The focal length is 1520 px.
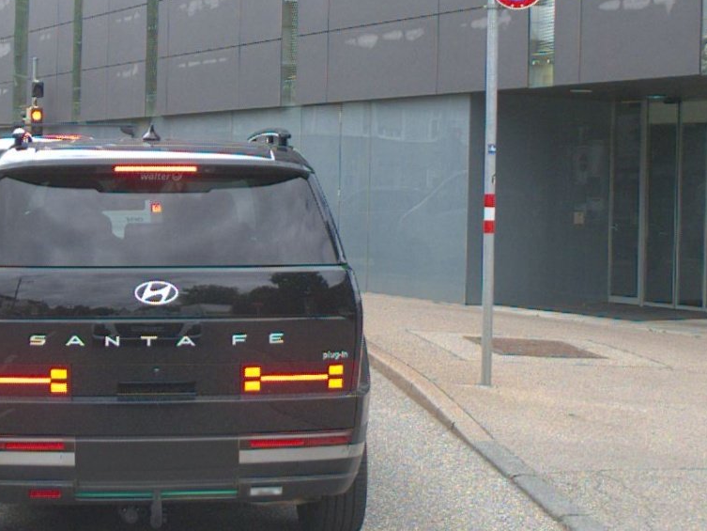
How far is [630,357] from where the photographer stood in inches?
533

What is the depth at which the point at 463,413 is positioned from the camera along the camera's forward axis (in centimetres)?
1000

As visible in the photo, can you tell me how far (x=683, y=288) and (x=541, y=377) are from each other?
11.7m

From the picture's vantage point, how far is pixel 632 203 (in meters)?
22.3

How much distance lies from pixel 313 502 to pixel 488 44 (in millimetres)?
14909

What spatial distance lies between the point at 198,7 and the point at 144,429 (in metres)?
22.7

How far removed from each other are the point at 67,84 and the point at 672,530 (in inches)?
1111

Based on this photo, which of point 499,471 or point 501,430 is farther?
point 501,430

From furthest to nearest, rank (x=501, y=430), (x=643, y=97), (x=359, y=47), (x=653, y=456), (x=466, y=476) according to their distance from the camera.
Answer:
(x=359, y=47)
(x=643, y=97)
(x=501, y=430)
(x=653, y=456)
(x=466, y=476)

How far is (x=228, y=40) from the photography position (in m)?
26.7

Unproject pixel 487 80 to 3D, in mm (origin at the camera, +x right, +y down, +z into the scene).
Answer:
(1767, -2338, 20266)

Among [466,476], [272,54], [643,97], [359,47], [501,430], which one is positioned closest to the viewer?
[466,476]

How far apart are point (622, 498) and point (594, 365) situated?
5.51 m

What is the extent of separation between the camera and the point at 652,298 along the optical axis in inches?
865

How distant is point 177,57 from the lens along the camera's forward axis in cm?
2860

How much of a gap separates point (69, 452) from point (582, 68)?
13824mm

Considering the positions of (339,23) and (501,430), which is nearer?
(501,430)

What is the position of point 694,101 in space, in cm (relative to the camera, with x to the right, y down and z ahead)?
(472, -218, 2155)

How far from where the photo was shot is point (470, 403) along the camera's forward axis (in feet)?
34.1

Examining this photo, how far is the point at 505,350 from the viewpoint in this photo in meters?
13.7

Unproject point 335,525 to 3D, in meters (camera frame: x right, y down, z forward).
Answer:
(-0.08, 1.06, 6.57)

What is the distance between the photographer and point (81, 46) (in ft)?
109
